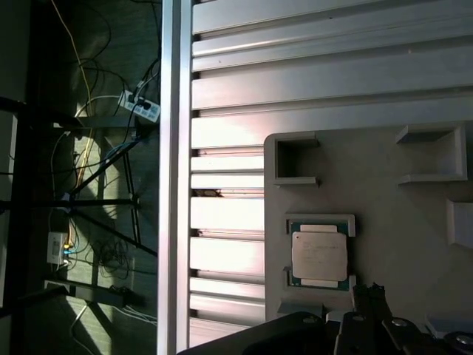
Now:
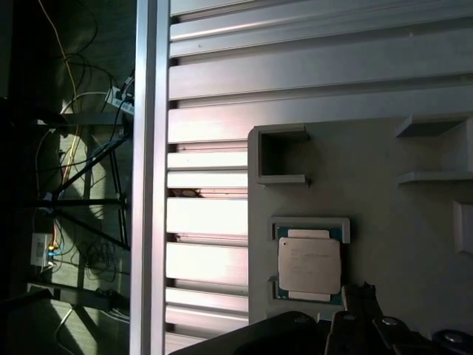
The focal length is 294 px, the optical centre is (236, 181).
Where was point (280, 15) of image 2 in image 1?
[292, 35]
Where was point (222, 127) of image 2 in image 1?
[240, 134]
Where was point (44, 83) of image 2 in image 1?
[59, 88]
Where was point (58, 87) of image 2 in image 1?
[72, 91]
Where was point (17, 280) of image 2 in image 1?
[34, 278]
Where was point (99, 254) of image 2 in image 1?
[112, 253]
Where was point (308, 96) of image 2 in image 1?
[317, 106]
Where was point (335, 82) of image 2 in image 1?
[341, 94]
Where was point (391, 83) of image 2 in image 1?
[391, 95]
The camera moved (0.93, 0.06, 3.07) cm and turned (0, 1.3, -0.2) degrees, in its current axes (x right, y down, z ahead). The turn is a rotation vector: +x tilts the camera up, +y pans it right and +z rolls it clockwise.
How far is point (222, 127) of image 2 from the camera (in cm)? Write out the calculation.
Same point in image 1: (240, 134)
Lens distortion: small
With the camera's turn undone = (240, 134) rotated by (0, -1.3, 0.2) degrees = (233, 134)
Disparity in x = 233 - 222 = 11 px
Pixels from centre = 233 - 236 = -3 px
Depth = (focal length * move right - pixels from centre * move ahead) / disparity = (294 * 0.93 - (-3) * 3.07) / 11 = (273.42 - (-9.21)) / 11 = 282.63 / 11 = 25.7 cm
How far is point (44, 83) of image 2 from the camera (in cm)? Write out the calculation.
Same point in image 1: (59, 88)
Lens distortion: small
With the camera's turn undone = (59, 88) rotated by (0, -1.3, 0.2) degrees = (50, 86)
Disparity in x = 50 - 44 = 6 px, too small to triangulate
Depth: about 132.4 cm
